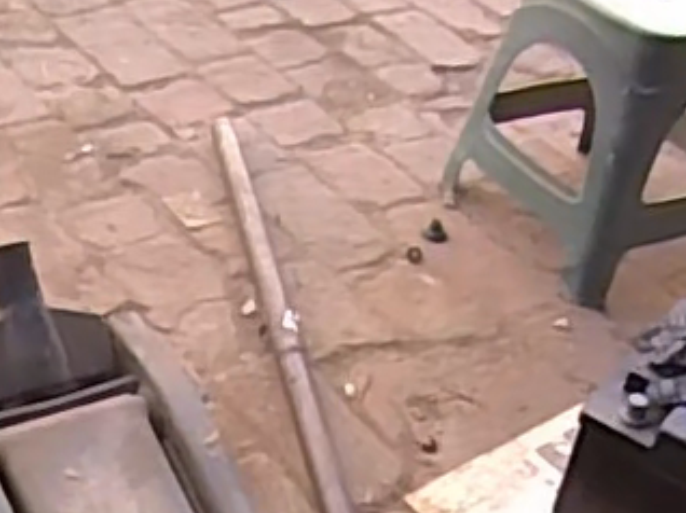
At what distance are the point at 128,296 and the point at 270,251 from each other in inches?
7.08

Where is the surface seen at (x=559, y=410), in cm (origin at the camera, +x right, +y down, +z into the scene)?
(22.3, 15.9, 131.2)

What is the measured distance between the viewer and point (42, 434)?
3.279ft

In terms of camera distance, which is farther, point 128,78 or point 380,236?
point 128,78

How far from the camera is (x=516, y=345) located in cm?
137.7

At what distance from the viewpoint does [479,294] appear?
4.751ft

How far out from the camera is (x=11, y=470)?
38.25 inches

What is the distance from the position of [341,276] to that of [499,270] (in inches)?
7.45

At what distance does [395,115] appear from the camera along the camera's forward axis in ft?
5.660

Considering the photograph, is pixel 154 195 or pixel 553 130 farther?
pixel 553 130

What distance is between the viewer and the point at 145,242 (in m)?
1.431

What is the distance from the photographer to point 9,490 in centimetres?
96.1

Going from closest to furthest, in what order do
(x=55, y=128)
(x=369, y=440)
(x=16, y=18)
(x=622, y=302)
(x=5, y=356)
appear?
(x=5, y=356) → (x=369, y=440) → (x=622, y=302) → (x=55, y=128) → (x=16, y=18)

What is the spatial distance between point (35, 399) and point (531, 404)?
524 millimetres

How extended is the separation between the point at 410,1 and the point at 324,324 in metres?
0.816

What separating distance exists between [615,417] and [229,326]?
442mm

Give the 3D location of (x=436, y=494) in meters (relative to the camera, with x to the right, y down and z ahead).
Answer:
(0.088, 0.225, 1.191)

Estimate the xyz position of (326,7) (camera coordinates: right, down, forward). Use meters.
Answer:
(-0.025, -0.381, 1.958)

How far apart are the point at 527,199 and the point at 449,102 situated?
306 millimetres

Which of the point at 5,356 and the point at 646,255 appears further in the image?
the point at 646,255

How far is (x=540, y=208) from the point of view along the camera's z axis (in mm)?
1494

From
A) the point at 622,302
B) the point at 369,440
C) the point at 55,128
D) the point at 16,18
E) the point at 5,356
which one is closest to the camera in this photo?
the point at 5,356

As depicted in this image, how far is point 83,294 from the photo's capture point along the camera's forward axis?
1326mm
